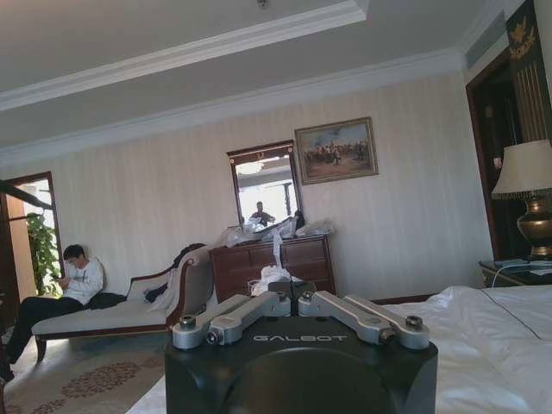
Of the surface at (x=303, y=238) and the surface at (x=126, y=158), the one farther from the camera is the surface at (x=126, y=158).
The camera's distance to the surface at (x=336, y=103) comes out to 3.61 m.
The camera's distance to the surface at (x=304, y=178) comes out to 3.67 m.
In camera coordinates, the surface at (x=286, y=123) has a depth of 3.71 m.
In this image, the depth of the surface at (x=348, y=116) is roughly 3.59 m.
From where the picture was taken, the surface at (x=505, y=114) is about 3.15 m away.
